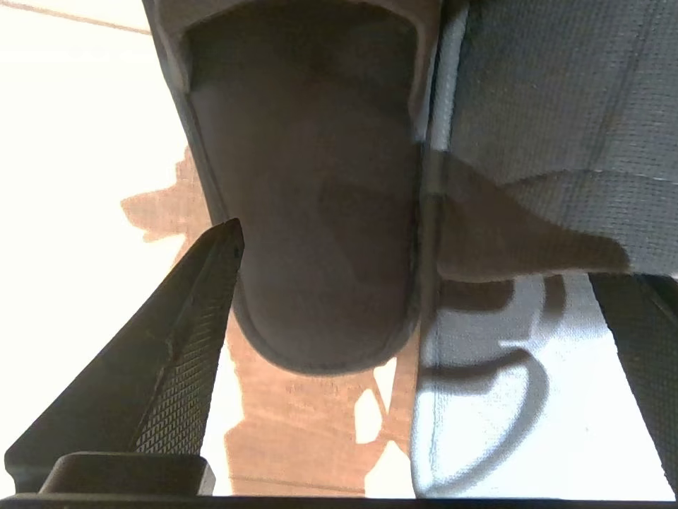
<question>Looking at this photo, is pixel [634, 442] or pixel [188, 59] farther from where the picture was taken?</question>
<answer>pixel [634, 442]</answer>
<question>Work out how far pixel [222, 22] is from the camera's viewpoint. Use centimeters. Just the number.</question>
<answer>14.1</answer>
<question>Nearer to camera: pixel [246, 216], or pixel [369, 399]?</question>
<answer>pixel [246, 216]</answer>
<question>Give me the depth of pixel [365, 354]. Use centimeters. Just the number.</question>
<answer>18.0</answer>
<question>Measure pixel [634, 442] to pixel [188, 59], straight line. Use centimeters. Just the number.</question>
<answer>23.5</answer>
